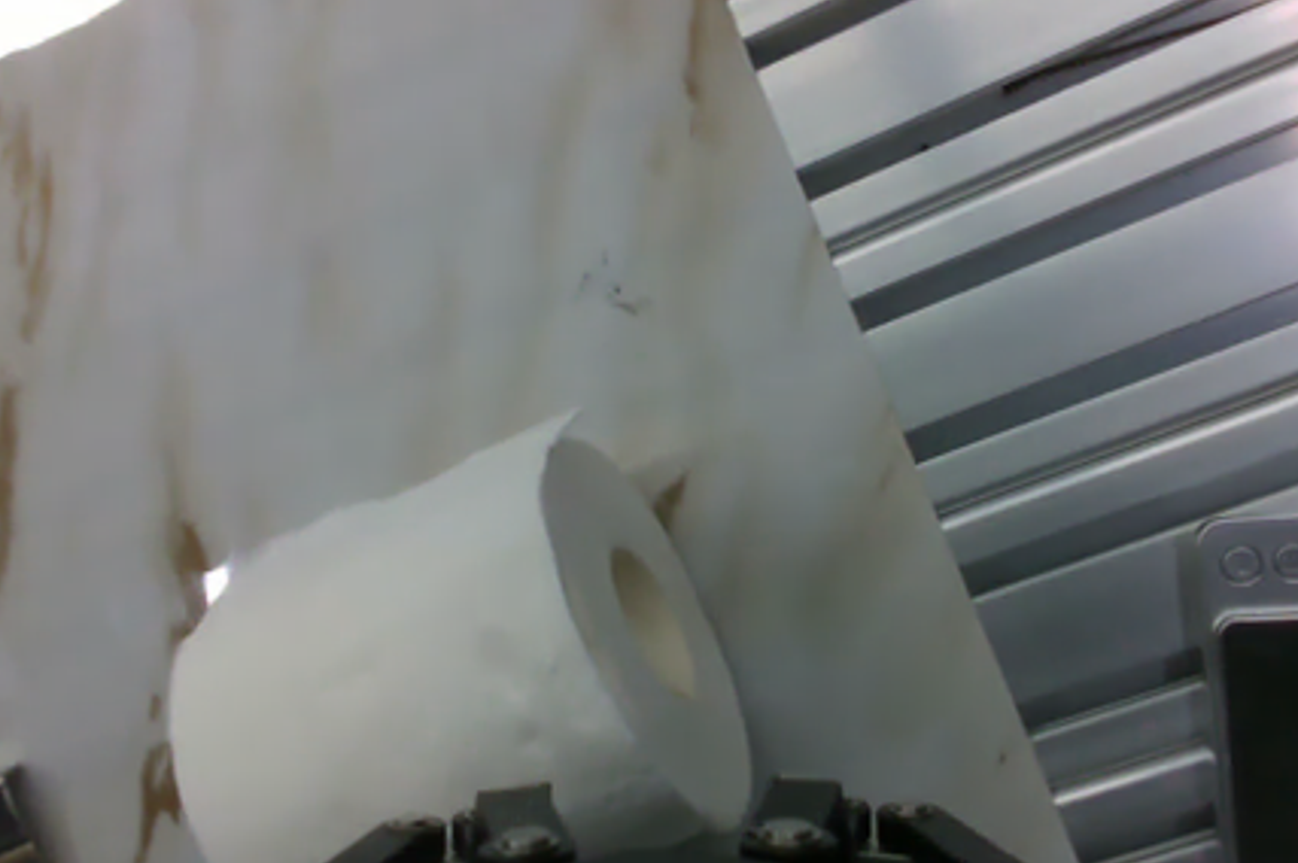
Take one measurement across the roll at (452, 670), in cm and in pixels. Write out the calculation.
True size ≈ 13.7 cm
Opposite edges: (172, 741), (700, 609)
Apparent size = √((700 − 172)² + (741 − 609)²) = 544 px
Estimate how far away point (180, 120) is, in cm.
42.2
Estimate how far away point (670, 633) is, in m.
0.358
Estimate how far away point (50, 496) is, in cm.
43.6
